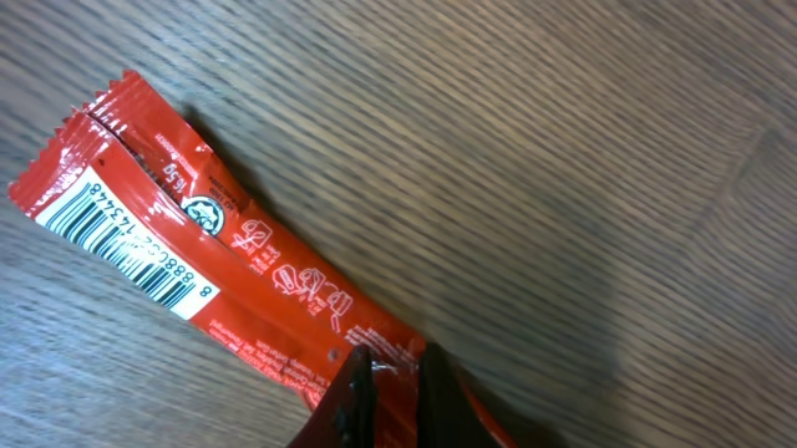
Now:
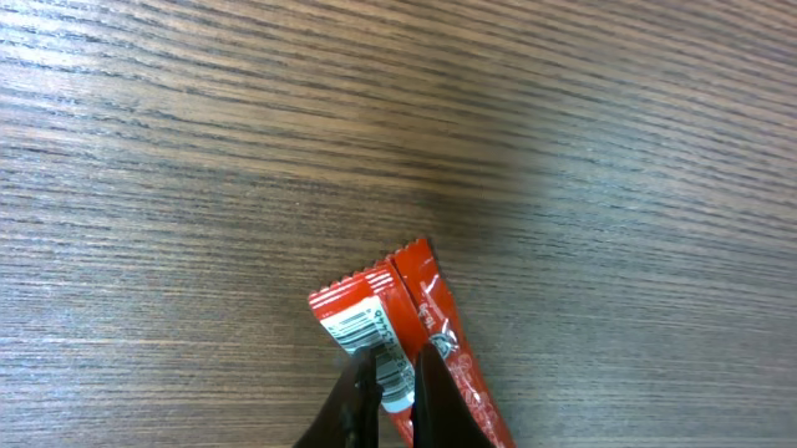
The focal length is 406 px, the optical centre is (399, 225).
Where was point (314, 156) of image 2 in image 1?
out of view
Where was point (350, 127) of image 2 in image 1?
out of view
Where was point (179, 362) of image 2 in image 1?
out of view
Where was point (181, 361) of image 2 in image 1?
out of view
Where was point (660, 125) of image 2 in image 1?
out of view
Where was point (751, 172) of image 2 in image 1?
out of view
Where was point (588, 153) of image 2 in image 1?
out of view
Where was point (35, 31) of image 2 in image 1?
[674, 412]
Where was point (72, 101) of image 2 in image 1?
out of view
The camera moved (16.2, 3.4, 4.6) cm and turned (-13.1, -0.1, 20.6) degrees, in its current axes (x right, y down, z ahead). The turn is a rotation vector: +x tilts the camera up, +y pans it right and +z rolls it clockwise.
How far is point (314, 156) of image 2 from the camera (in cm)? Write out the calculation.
In image 1: out of view, so can't triangulate
Depth by eye ≈ 9.6 cm
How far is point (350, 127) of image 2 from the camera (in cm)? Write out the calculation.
In image 1: out of view, so can't triangulate
Depth by eye ≈ 9.6 cm
